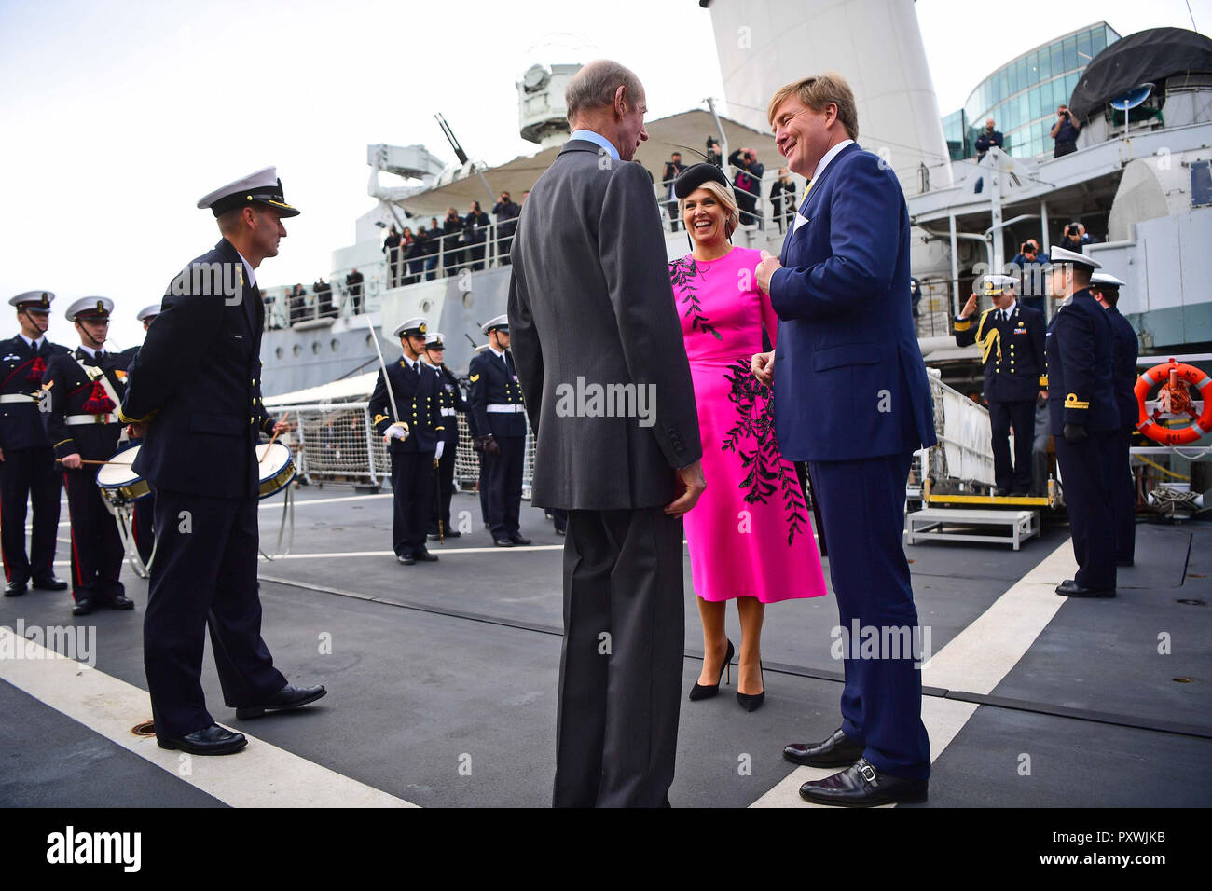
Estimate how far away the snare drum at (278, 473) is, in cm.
400.8
